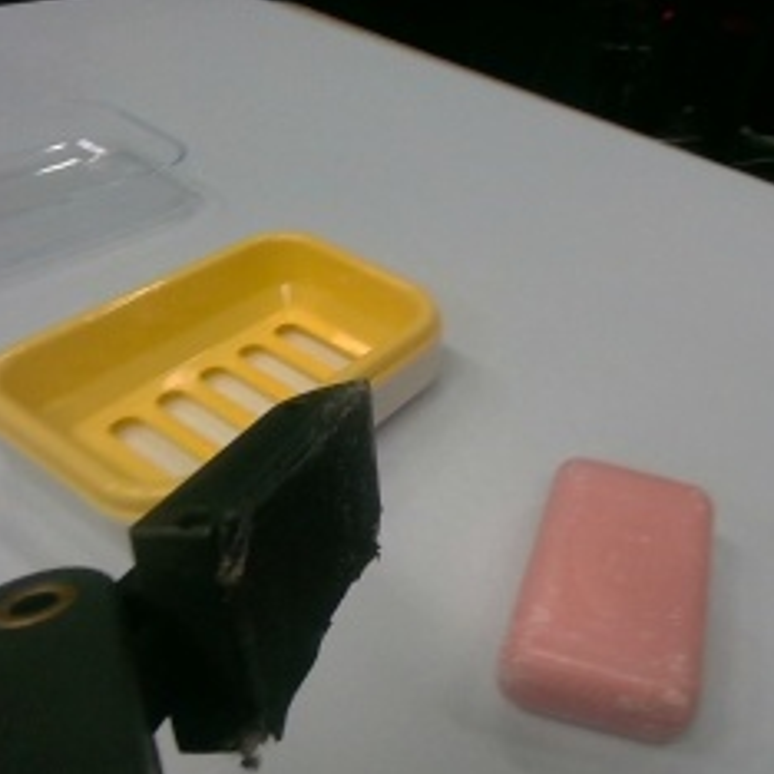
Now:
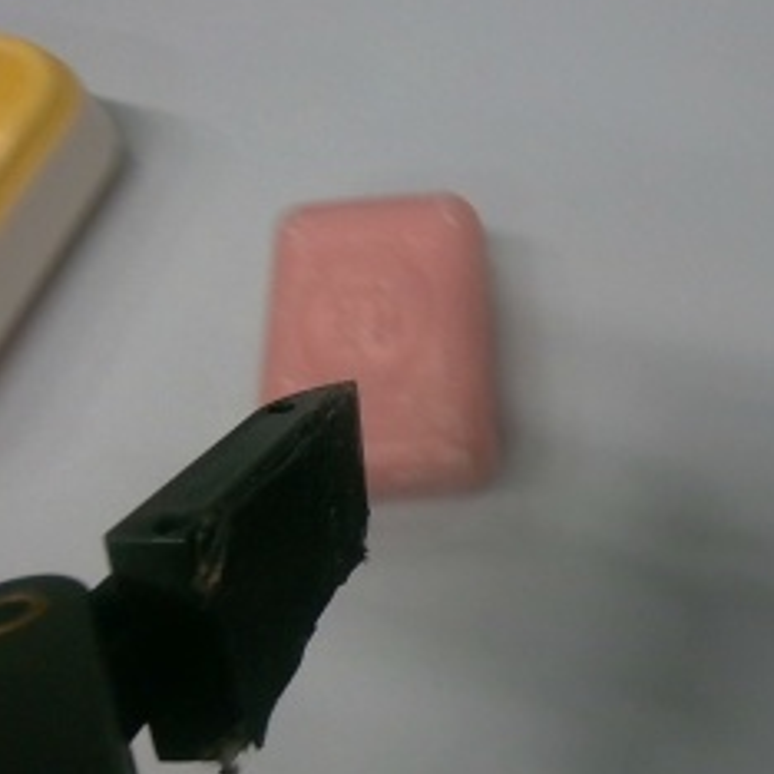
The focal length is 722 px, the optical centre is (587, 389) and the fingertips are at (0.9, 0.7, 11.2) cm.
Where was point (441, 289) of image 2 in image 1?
[685, 558]
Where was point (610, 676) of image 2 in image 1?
out of view
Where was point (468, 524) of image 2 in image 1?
[643, 773]
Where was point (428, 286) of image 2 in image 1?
[674, 552]
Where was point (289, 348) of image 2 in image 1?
[549, 575]
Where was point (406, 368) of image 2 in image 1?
[648, 614]
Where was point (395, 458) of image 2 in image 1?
[625, 684]
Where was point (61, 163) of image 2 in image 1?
[410, 375]
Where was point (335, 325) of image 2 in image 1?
[594, 565]
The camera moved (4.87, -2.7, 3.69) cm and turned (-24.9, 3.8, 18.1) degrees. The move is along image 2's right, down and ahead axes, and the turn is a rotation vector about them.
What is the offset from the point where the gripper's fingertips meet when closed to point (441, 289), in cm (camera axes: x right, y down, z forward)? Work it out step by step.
Same point in image 1: (685, 558)
Lens distortion: small
Corrected for the turn = (685, 558) rotated by (24.9, -3.8, -18.1) degrees = (634, 213)
Parallax in x = 634 - 441 = 193 px
Pixels from centre = 634 - 587 = 47 px
Depth = (focal length * move right - pixels from centre * move ahead) / parallax = (722 * 4.87 - 47 * 3.69) / 193 = (3516.14 - 173.43) / 193 = 3342.71 / 193 = 17.3 cm
Right of the camera = (x - centre x) * depth / focal length = (441 - 587) * 17.3 / 722 = -3.5 cm
Down from the camera = (y - centre y) * depth / focal length = (289 - 389) * 17.3 / 722 = -2.4 cm
Offset = (right, down, depth) - fingertips = (-3.5, -2.4, 17.3) - (0.9, 0.7, 11.2) = (-4.4, -3.1, 6.1) cm
Would the fingertips close on that exact spot? no
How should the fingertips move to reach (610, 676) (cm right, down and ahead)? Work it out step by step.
Same point in image 1: out of view, so can't triangulate
Estimated depth ~ 16.4 cm
Right of the camera = (x - centre x) * depth / focal length = (610 - 587) * 16.4 / 722 = 0.5 cm
Down from the camera = (y - centre y) * depth / focal length = (676 - 389) * 16.4 / 722 = 6.5 cm
Offset = (right, down, depth) - fingertips = (0.5, 6.5, 16.4) - (0.9, 0.7, 11.2) = (-0.4, 5.8, 5.2) cm
Would the fingertips close on that exact spot? no
